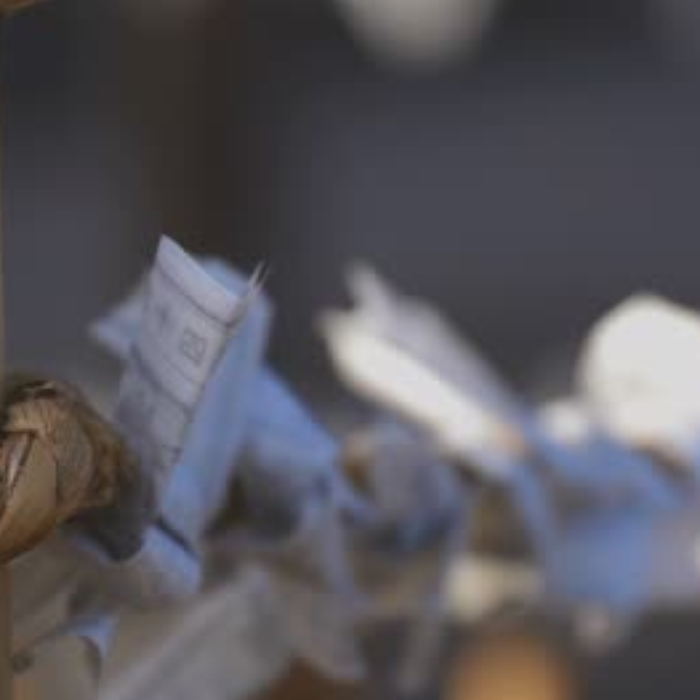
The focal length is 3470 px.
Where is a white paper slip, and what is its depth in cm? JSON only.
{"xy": [182, 368], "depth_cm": 70.8}
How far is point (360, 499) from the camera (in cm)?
83.3
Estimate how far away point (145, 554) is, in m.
0.72
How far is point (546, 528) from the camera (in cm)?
88.5
